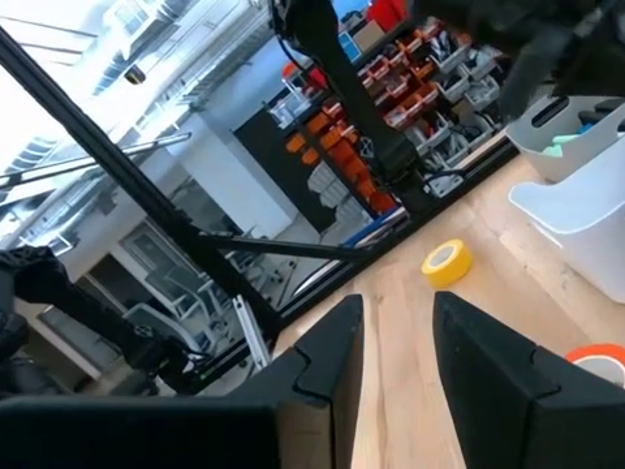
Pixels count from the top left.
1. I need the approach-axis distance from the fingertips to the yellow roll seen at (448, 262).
Approx. 36.1 cm.
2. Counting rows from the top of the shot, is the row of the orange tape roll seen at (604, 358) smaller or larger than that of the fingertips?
Larger.
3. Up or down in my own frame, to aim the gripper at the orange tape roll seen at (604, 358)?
Down.
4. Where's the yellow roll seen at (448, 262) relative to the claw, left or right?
Right!
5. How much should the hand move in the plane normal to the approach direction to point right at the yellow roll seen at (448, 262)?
Right by 9.9 cm / down by 14.8 cm.
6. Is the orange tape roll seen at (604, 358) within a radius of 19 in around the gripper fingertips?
Yes
